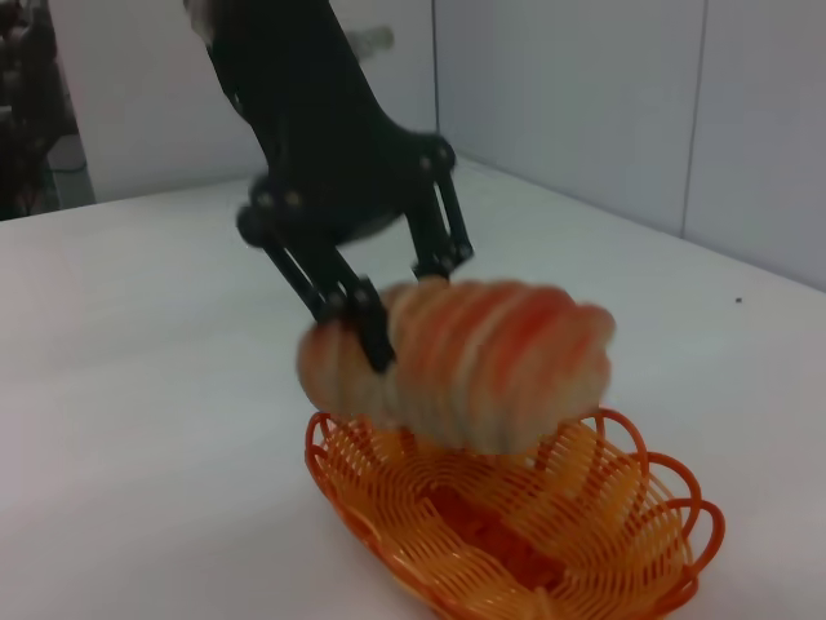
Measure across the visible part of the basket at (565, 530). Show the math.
Physical size ≈ 13.7 cm
Opposite edges: (340, 514), (722, 514)
Size in pixels = 722 - 340 = 382 px
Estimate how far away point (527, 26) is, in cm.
78.7
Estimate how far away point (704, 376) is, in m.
0.44
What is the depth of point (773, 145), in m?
0.55
